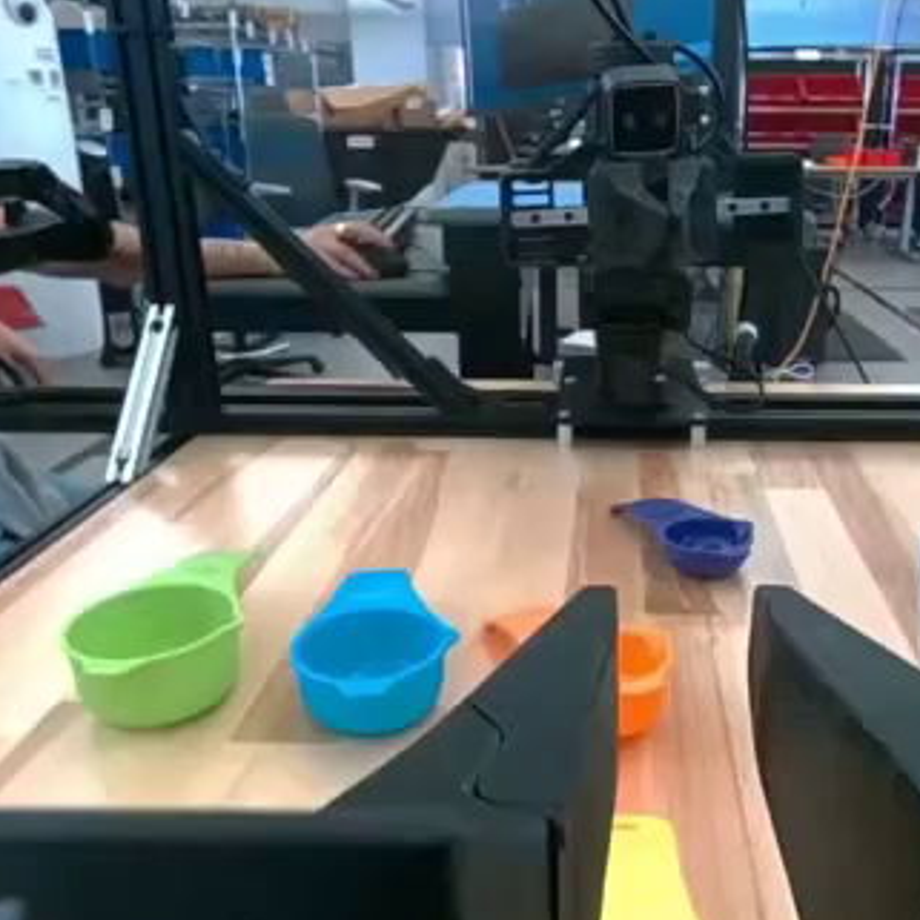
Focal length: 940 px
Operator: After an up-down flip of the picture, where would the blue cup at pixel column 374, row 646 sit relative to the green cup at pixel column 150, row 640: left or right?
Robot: right
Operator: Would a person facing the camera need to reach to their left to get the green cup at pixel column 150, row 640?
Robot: no
